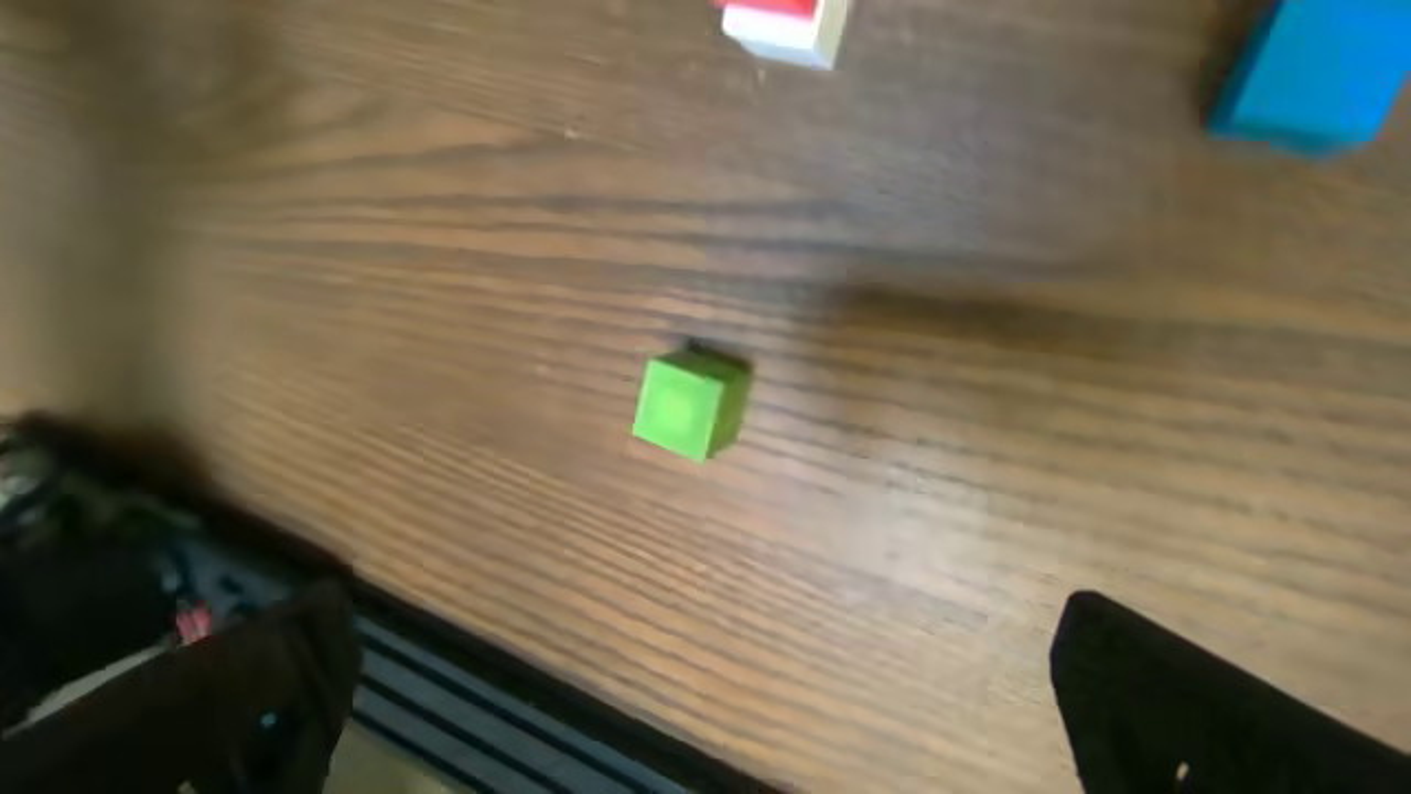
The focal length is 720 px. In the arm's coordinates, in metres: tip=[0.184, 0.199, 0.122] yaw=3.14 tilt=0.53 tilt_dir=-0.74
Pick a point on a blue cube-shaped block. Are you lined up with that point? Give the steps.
Blue cube-shaped block: at (1319, 76)
Where the gripper would land: (886, 448)
Error right in the picture ≈ 0.089 m
Error up in the picture ≈ 0.093 m
Picture right, in the arm's axes = (cos(yaw), sin(yaw)) = (cos(3.14), sin(3.14)) = (-1.000, 0.002)
Picture up, in the arm's axes = (-sin(yaw), cos(yaw)) = (-0.002, -1.000)
Move = error right × picture right + error up × picture up = 0.089 × (-1.000, 0.002) + 0.093 × (-0.002, -1.000) = (-0.089, -0.093) m
New position = tip + move = (0.184, 0.199) + (-0.089, -0.093) = (0.095, 0.106) m
Distance to move = √((-0.089)² + (-0.093)²) = 0.129 m
Lined up (within 0.02 m)? 0.129 ≥ 0.02, so no
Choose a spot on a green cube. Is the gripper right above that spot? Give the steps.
Green cube: at (693, 382)
Where the gripper would land: (886, 448)
Error right in the picture ≈ -0.053 m
Error up in the picture ≈ 0.019 m
Picture right, in the arm's axes = (cos(yaw), sin(yaw)) = (cos(3.14), sin(3.14)) = (-1.000, 0.002)
Picture up, in the arm's axes = (-sin(yaw), cos(yaw)) = (-0.002, -1.000)
Move = error right × picture right + error up × picture up = -0.053 × (-1.000, 0.002) + 0.019 × (-0.002, -1.000) = (0.053, -0.019) m
New position = tip + move = (0.184, 0.199) + (0.053, -0.019) = (0.237, 0.180) m
Distance to move = √(0.053² + (-0.019)²) = 0.056 m
Lined up (within 0.02 m)? 0.056 ≥ 0.02, so no
